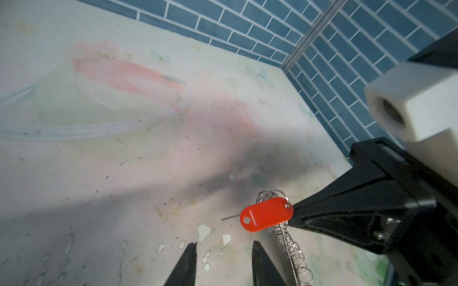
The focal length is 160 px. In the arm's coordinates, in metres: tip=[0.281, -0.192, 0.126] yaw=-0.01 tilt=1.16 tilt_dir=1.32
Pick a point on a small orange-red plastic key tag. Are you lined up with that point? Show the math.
Small orange-red plastic key tag: at (269, 212)
Going straight down, the gripper lands at: (173, 260)
Gap right in the image ~ 0.043 m
Gap up in the image ~ 0.023 m
Image right, in the arm's axes = (cos(yaw), sin(yaw)) = (cos(-0.01), sin(-0.01)) = (1.000, -0.010)
Image up, in the arm's axes = (-sin(yaw), cos(yaw)) = (0.010, 1.000)
Move = gap right * image right + gap up * image up = 0.043 * (1.000, -0.010) + 0.023 * (0.010, 1.000) = (0.043, 0.023) m
Goal = tip + move = (0.281, -0.192) + (0.043, 0.023) = (0.324, -0.169) m
Length of the move = sqrt(0.043**2 + 0.023**2) = 0.049 m
Lined up (within 0.02 m)? 0.049 >= 0.02, so no
